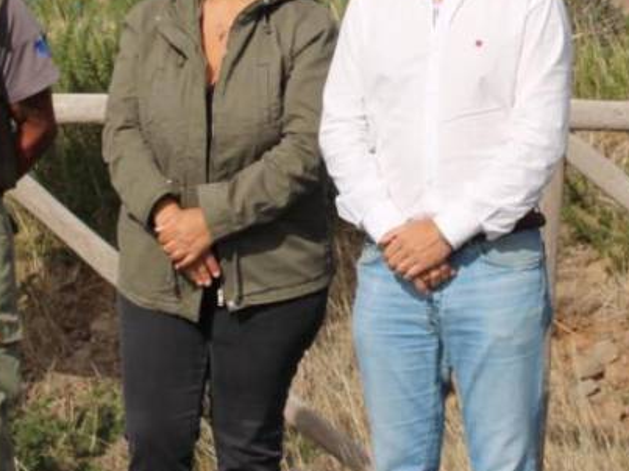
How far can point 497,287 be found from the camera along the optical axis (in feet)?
17.7

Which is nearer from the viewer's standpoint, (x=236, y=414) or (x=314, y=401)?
(x=236, y=414)

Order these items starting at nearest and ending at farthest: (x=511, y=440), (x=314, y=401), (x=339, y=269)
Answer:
(x=511, y=440), (x=314, y=401), (x=339, y=269)

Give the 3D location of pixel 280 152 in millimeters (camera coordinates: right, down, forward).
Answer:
(-83, -204, 5704)

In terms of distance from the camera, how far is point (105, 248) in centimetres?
794

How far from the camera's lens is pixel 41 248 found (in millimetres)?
10516

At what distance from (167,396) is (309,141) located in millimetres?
733

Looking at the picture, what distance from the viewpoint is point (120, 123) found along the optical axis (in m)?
5.94

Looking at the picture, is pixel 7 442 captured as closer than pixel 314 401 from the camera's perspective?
Yes

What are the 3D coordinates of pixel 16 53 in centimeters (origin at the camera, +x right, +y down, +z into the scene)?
(-77, -47, 609)

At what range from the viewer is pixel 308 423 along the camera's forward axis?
25.4ft

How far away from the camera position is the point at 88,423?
850 cm

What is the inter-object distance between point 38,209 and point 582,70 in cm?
482

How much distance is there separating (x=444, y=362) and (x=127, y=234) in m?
0.88

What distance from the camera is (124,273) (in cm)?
586

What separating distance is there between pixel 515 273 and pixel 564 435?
3.05 meters

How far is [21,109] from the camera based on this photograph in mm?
6196

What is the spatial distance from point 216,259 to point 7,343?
677 mm

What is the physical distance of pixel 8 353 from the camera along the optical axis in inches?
240

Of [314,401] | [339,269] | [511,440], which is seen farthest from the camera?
[339,269]

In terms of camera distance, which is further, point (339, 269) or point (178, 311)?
point (339, 269)

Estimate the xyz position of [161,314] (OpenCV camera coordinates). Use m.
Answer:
(-0.38, 0.19, 5.81)

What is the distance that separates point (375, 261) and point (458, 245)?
30 cm
